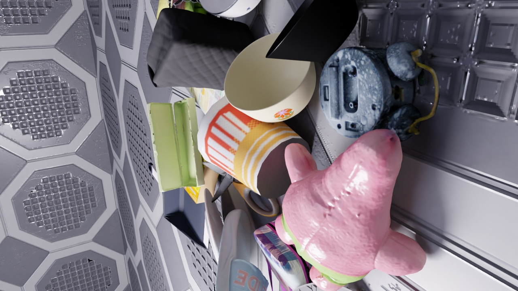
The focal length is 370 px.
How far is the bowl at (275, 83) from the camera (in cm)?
47.5
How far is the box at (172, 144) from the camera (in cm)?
77.0
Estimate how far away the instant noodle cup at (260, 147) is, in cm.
52.8
